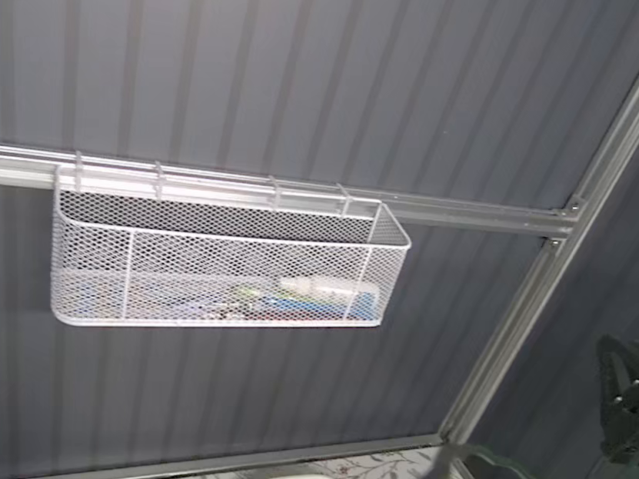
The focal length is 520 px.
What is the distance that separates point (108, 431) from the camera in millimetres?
726

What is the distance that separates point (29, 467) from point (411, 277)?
644 mm

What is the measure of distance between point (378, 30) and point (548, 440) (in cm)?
69.2

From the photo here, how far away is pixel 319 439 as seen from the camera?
3.092ft

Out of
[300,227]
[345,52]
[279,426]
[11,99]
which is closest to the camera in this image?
[11,99]

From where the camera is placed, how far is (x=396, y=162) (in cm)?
71.6

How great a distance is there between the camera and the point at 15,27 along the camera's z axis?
1.523 ft

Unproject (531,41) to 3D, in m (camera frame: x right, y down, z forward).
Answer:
(0.255, -0.223, 0.717)

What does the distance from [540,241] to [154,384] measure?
659 mm

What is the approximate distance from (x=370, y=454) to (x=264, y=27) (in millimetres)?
711

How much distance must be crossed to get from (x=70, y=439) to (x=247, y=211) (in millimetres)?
425

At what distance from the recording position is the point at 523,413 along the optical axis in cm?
96.3

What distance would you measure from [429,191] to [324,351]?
0.28 meters

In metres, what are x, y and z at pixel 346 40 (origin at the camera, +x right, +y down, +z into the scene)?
(0.024, -0.201, 0.609)

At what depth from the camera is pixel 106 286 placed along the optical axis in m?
0.47

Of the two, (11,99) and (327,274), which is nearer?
(11,99)

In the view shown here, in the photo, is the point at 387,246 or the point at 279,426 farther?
the point at 279,426

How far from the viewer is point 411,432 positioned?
1.05 meters

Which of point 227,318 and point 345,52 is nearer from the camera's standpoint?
point 227,318

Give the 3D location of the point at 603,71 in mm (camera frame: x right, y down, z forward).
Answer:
(376, -205, 795)

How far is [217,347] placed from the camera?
2.425 feet

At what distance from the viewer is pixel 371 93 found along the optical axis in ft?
2.14

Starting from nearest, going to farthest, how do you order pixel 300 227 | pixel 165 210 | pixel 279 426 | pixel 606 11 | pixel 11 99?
pixel 11 99
pixel 165 210
pixel 300 227
pixel 606 11
pixel 279 426
